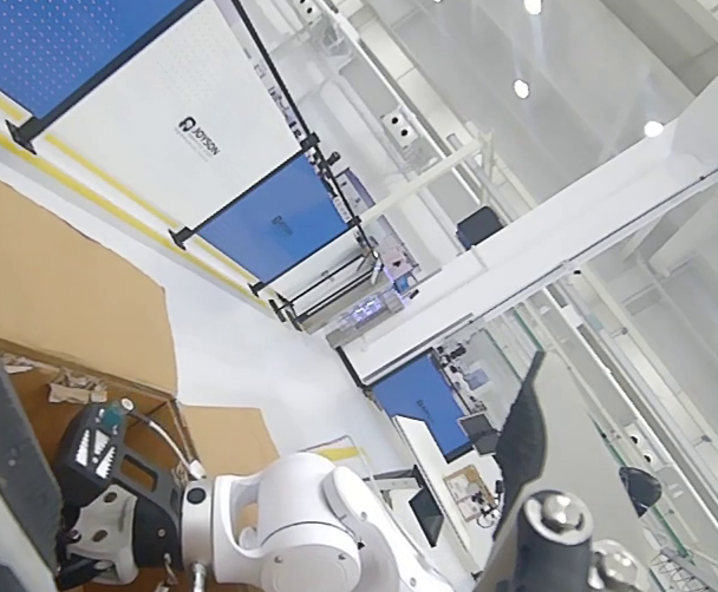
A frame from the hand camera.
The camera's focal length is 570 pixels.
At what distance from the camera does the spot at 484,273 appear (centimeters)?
618 centimeters.
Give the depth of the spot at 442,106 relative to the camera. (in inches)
The spot at 442,106 sits about 305 inches away.
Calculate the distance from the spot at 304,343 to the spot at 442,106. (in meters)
Approximately 3.94 meters.
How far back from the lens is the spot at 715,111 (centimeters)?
I'd say 504 centimeters.
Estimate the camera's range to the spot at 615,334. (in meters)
Maybe 7.72 meters.
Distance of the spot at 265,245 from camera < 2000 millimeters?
no
